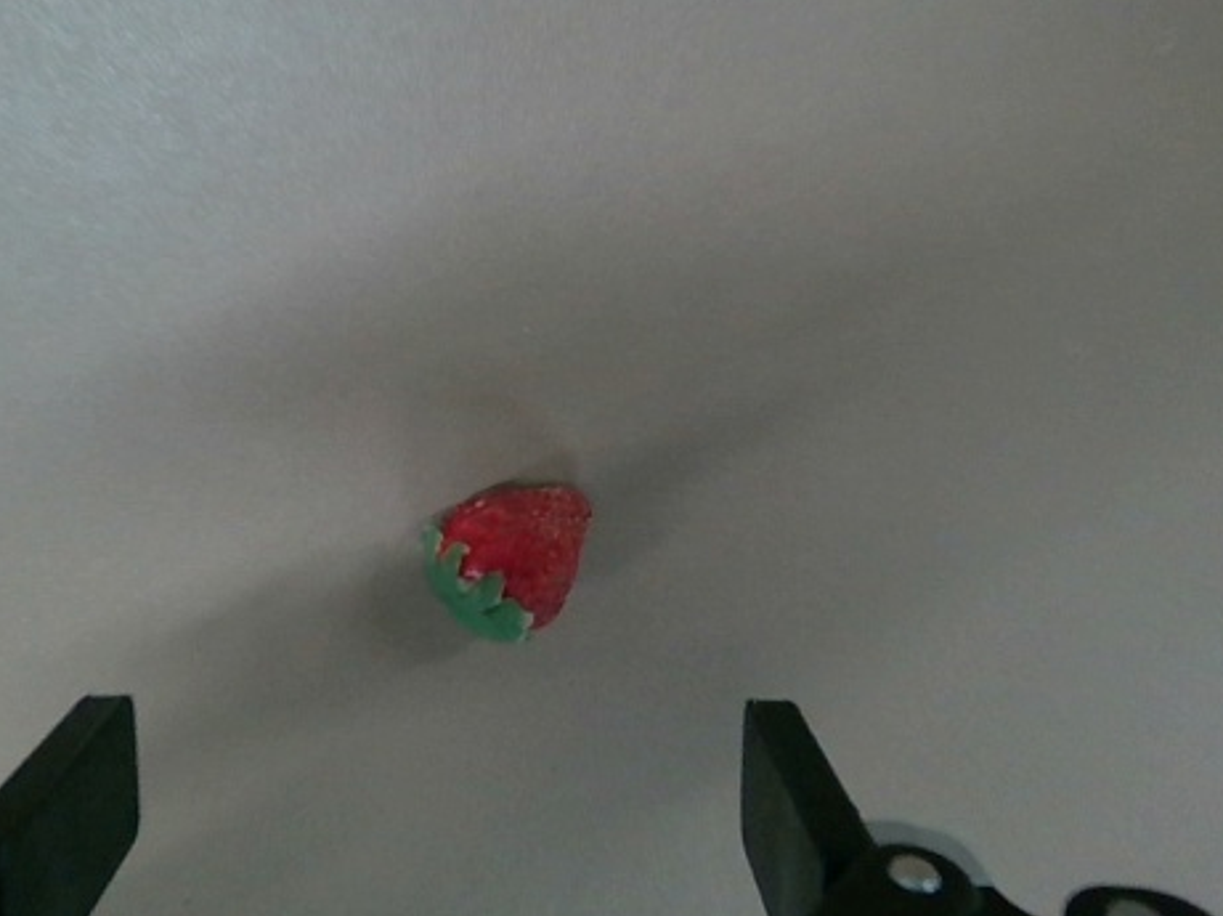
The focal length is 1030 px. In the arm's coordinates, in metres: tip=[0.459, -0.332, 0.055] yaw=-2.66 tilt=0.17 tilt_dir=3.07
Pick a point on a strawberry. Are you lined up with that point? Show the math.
Strawberry: at (508, 548)
Where the gripper would land: (419, 569)
Error right in the image ≈ 0.016 m
Error up in the image ≈ 0.014 m
Image right, in the arm's axes = (cos(yaw), sin(yaw)) = (cos(-2.66), sin(-2.66)) = (-0.886, -0.463)
Image up, in the arm's axes = (-sin(yaw), cos(yaw)) = (0.463, -0.886)
Move = error right × image right + error up × image up = 0.016 × (-0.886, -0.463) + 0.014 × (0.463, -0.886) = (-0.008, -0.020) m
Target = tip + move = (0.459, -0.332) + (-0.008, -0.020) = (0.451, -0.352) m
Length of the move = √((-0.008)² + (-0.020)²) = 0.022 m
Lined up (within 0.02 m)? 0.022 ≥ 0.02, so no
